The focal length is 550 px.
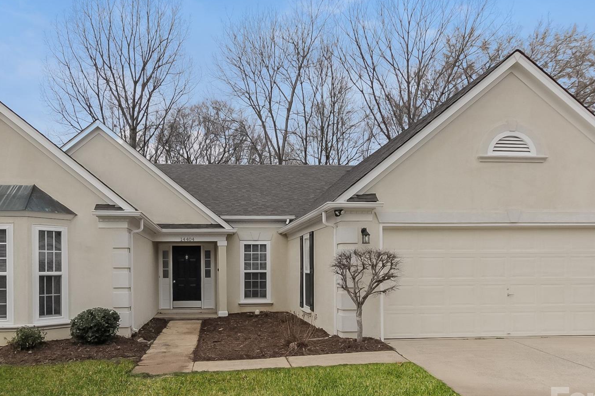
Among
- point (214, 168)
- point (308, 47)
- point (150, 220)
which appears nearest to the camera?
point (150, 220)

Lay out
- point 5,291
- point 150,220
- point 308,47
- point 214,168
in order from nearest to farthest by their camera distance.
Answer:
point 5,291 < point 150,220 < point 214,168 < point 308,47

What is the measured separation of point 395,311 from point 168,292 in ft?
27.6

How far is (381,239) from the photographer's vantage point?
11.2 m

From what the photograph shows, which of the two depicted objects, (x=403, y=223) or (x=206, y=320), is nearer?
(x=403, y=223)

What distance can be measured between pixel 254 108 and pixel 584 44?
16935 millimetres

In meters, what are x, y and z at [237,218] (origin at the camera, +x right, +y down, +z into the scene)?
(-1.93, 0.65, 17.31)

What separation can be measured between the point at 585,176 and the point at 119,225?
9863 millimetres

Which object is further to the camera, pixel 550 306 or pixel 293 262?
pixel 293 262

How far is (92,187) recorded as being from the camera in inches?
448

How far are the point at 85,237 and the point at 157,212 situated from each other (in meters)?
4.90

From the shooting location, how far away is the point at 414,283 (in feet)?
37.3

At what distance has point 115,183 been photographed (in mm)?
15960

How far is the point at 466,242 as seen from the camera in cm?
1160

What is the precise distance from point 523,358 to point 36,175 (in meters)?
9.91

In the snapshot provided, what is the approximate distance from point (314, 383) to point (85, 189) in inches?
258

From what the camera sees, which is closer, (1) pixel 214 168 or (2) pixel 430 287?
(2) pixel 430 287

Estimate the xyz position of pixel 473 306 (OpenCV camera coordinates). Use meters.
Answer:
(3.59, 2.21, 11.54)

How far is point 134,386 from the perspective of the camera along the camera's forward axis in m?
7.74

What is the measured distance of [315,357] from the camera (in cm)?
940

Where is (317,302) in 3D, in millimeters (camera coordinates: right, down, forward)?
(457, 2447, 12987)

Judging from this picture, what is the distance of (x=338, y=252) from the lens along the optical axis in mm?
10955

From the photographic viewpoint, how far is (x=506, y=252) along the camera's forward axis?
11678 millimetres
